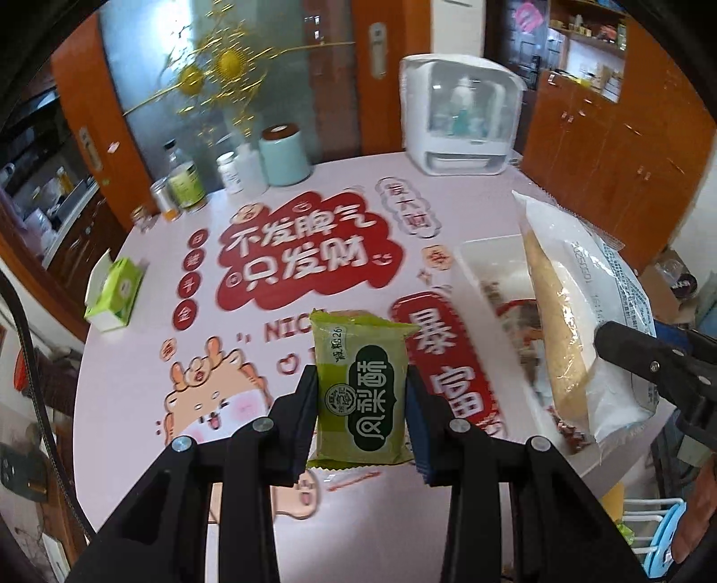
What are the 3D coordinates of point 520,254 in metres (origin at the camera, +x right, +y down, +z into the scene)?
(0.258, -0.078, 0.374)

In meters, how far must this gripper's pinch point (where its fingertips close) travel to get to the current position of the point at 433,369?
0.231

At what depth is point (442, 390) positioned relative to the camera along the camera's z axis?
318mm

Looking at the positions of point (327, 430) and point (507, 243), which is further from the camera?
point (507, 243)

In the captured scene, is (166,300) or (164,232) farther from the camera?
(164,232)

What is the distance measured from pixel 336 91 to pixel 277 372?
0.660 metres

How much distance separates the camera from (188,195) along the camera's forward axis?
21.49 inches

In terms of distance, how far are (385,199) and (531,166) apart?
2034 millimetres

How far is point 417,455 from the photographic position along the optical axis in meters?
0.079

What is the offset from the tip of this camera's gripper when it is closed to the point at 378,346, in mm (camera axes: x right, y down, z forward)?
(9, -17, -18)

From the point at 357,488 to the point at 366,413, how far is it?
218mm

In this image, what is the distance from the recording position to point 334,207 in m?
0.535

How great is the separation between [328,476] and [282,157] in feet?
1.982

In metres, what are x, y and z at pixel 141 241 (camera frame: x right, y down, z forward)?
(-0.564, -0.162, 0.546)

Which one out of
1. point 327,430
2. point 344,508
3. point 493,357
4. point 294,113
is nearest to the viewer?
point 327,430

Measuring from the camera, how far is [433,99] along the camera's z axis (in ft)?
1.446

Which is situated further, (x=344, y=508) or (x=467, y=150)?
(x=467, y=150)

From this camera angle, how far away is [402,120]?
0.581 m

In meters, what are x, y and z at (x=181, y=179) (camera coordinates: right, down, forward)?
(-0.413, -0.293, 0.504)

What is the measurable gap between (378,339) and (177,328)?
0.414 m

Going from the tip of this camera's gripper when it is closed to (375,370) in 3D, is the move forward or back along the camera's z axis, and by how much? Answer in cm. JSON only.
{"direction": "back", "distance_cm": 2.0}

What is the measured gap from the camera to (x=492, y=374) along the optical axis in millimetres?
302

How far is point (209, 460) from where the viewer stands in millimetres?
64

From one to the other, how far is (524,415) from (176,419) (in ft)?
1.425

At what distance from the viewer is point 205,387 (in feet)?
1.086

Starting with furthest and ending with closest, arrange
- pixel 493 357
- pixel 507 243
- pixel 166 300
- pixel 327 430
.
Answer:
pixel 166 300, pixel 507 243, pixel 493 357, pixel 327 430

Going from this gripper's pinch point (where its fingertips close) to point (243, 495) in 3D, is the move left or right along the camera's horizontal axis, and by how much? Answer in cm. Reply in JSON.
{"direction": "left", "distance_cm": 2.7}
